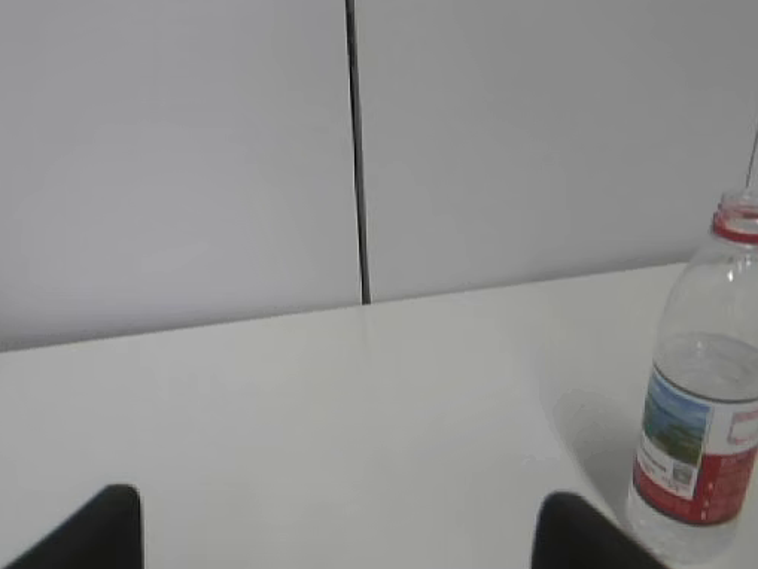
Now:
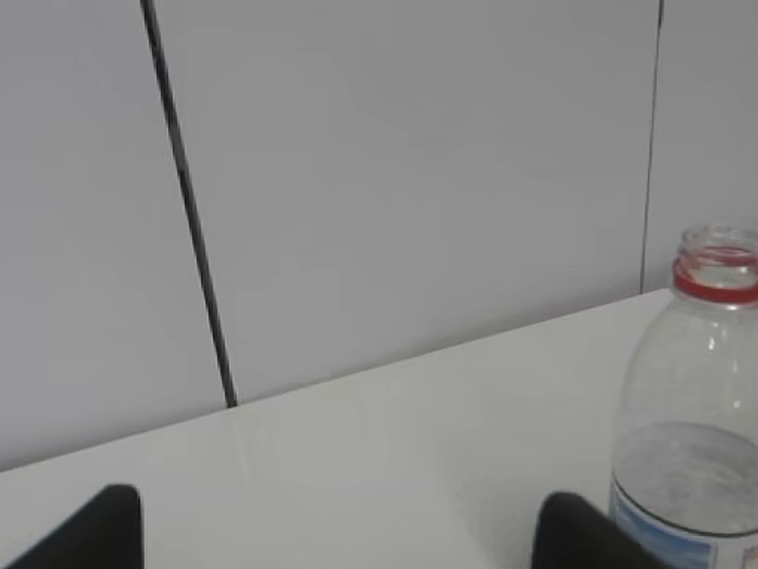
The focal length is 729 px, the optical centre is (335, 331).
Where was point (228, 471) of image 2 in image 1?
[488, 355]
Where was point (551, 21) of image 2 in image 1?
out of view
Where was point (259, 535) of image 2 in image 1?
[509, 403]
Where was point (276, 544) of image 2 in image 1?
[521, 411]
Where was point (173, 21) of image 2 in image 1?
out of view
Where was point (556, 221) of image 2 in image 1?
out of view
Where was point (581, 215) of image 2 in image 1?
out of view
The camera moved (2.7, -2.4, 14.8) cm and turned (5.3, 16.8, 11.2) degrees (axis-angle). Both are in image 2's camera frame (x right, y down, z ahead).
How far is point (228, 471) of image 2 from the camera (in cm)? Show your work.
Match in image 1: (488, 355)
Lens distortion: small
With the camera's turn undone = (488, 355) rotated by (-5.3, -16.8, -11.2) degrees = (282, 413)
Parallax in y = 413 - 471 = -58 px
Pixels from centre = 413 - 331 = 82 px
Depth = (focal length * move down - pixels from centre * move ahead) / parallax = (729 * (-2.4) - 82 * 14.8) / (-58) = (-1749.6 - 1213.6) / (-58) = -2963.2 / (-58) = 51.1 cm
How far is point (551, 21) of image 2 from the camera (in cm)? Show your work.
Match in image 1: out of view, so can't triangulate
Depth ~ 54.8 cm
